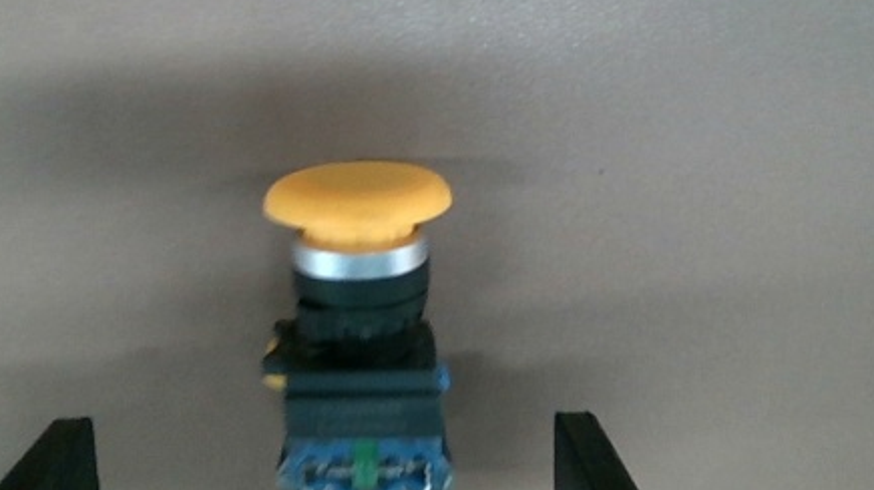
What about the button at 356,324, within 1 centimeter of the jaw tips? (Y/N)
N

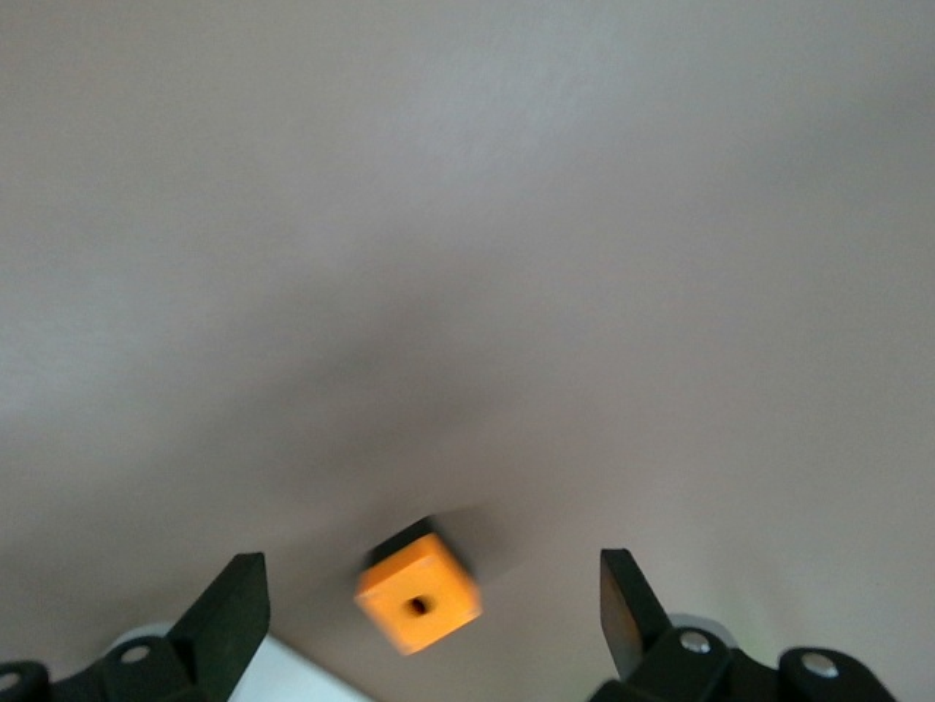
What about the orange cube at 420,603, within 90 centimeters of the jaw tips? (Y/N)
Y

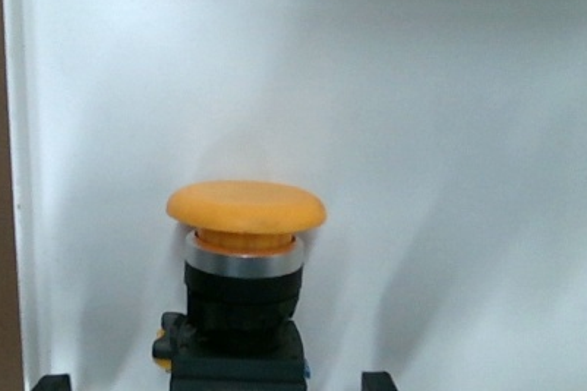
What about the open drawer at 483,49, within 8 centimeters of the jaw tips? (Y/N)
N

